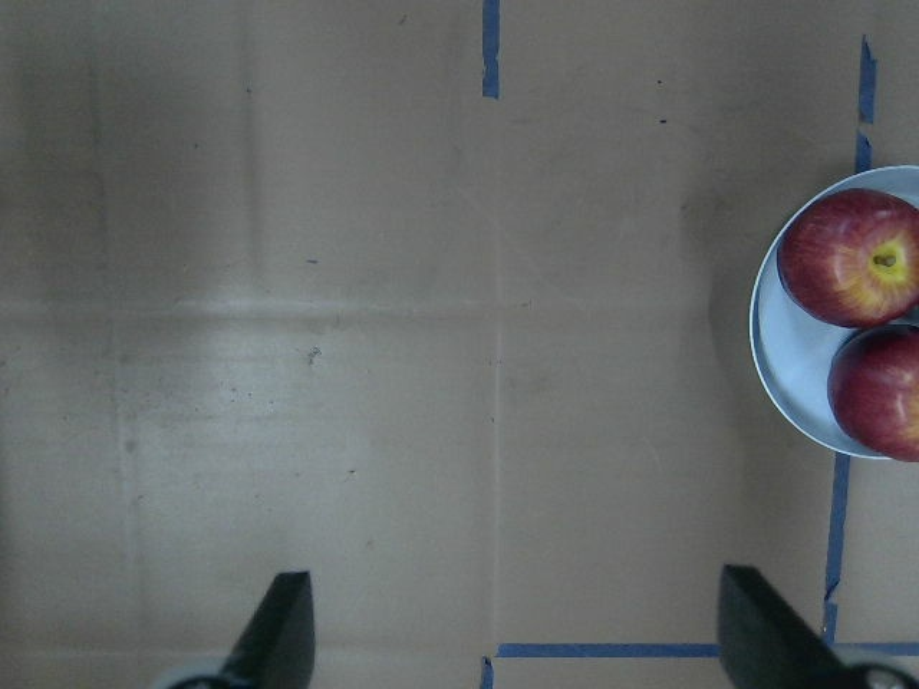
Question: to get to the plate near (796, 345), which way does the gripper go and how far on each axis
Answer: Right by 19.9 cm, up by 3.1 cm and forward by 27.3 cm.

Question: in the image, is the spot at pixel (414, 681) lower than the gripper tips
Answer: Yes.

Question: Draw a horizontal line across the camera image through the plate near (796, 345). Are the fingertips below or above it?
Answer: Below.

